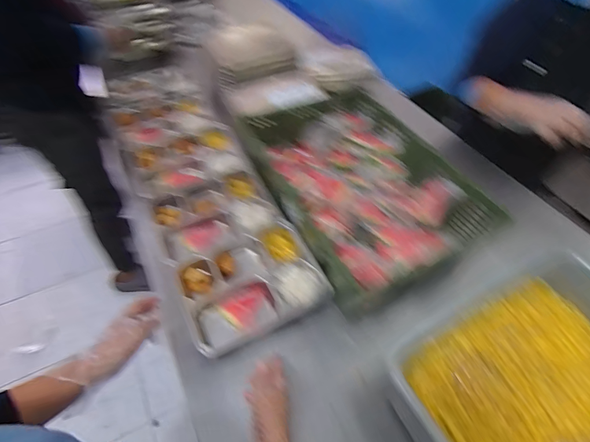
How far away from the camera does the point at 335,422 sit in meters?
0.62

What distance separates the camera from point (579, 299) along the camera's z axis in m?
0.81

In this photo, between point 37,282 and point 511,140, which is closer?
point 511,140

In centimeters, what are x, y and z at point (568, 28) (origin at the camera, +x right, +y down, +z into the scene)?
(74.9, -52.7, 92.9)

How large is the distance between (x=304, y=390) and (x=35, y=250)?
174.5 cm

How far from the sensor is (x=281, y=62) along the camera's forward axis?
1109 millimetres

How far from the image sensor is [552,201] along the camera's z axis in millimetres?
1764

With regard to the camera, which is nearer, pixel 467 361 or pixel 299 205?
pixel 467 361

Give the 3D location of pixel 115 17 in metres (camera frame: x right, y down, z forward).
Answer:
(-0.619, -0.705, 1.173)

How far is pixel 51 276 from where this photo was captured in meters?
1.73

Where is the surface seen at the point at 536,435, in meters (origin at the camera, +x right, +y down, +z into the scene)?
(0.377, 0.335, 0.529)

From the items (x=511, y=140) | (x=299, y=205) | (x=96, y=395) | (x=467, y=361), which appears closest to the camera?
(x=467, y=361)

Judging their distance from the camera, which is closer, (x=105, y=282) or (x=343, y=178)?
(x=343, y=178)

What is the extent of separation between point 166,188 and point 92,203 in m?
0.57

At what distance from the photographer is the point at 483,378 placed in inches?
23.19

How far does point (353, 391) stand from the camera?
2.109 feet

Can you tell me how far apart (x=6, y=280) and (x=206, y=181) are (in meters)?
1.46

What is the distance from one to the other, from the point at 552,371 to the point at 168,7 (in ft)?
5.31

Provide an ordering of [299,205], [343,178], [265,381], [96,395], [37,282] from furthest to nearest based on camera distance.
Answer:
[37,282], [96,395], [343,178], [299,205], [265,381]

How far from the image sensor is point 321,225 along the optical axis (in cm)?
78.5

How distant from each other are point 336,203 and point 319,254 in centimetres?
16.0

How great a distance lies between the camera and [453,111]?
1.52m

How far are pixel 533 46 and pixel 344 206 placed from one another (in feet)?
2.52
